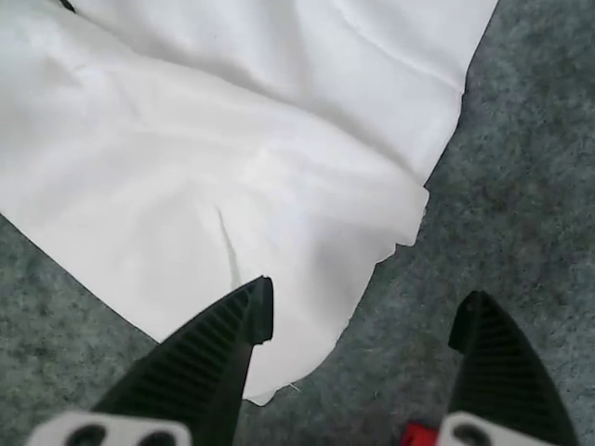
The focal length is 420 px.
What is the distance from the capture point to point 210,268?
0.194 metres

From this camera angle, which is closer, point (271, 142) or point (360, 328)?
point (271, 142)

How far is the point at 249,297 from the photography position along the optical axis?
0.118 m

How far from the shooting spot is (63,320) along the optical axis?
198 mm

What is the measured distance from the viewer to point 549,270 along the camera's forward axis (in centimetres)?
20.9

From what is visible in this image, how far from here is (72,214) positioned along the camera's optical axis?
0.594 ft

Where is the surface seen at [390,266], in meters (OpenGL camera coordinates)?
(0.041, -0.021, -0.202)

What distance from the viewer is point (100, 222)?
183 millimetres

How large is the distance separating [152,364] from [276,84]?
11.9 cm

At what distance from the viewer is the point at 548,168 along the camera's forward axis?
0.191m

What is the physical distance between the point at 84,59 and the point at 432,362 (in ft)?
0.699

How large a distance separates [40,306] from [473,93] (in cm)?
21.5

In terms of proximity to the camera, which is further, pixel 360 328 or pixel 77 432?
pixel 360 328

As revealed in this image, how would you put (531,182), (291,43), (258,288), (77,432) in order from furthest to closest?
(531,182) → (291,43) → (258,288) → (77,432)

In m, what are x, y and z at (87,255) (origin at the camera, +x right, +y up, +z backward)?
(-0.098, -0.015, -0.188)

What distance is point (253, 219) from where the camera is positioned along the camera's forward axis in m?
0.187

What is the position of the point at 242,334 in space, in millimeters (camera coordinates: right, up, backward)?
(-16, -28, -106)

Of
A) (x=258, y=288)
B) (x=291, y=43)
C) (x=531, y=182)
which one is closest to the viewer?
(x=258, y=288)

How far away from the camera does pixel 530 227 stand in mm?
200

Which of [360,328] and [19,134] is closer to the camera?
[19,134]

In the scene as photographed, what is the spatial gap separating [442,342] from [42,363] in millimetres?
200

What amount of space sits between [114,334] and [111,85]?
0.379 ft

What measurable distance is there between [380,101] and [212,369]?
0.420 feet
